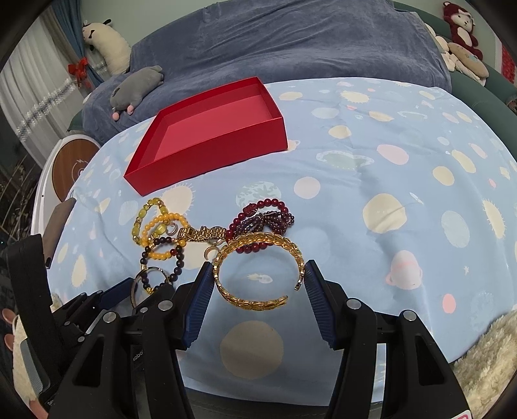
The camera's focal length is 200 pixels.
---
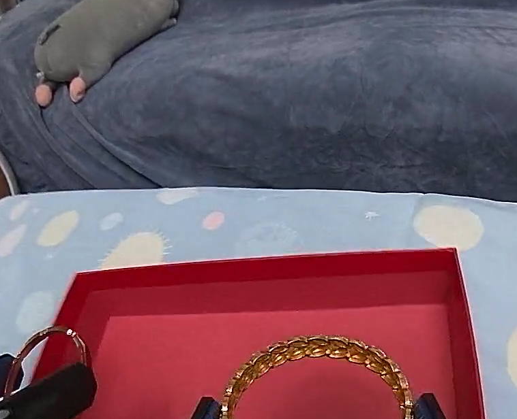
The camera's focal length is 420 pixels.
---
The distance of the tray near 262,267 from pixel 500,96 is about 54.8 centimetres.
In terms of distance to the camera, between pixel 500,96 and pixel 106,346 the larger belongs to pixel 500,96.
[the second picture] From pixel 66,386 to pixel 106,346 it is 14.9 centimetres.
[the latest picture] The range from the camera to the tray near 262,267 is 23.5 centimetres.
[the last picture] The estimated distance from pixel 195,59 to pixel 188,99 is 11.0 centimetres.
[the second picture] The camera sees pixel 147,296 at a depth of 27.2 centimetres.
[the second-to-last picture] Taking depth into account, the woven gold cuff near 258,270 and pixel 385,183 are 16.4 centimetres apart.
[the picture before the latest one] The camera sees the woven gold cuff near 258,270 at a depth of 17.5 centimetres.
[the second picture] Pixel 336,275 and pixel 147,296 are 12.7 centimetres apart.
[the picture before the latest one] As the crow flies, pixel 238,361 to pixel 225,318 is 4.1 centimetres.
